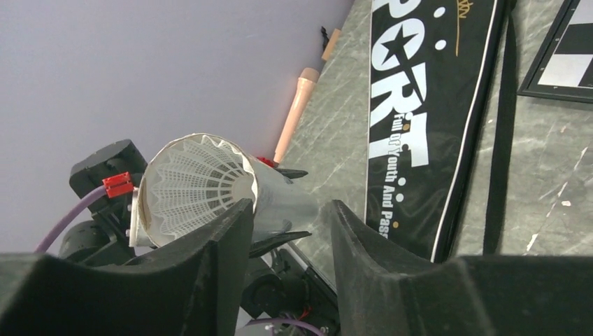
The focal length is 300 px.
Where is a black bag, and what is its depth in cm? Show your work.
Location: (435, 36)
Opposite edges: (369, 128), (512, 132)
Apparent span = √((512 - 369)² + (132 - 128)²) = 143 px
Real span ≈ 20.7 cm
Distance = focal length · real span / apparent span = 300 · 20.7 / 143 = 43.4 cm
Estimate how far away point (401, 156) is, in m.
0.457
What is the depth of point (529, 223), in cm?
32.6
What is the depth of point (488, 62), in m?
0.401
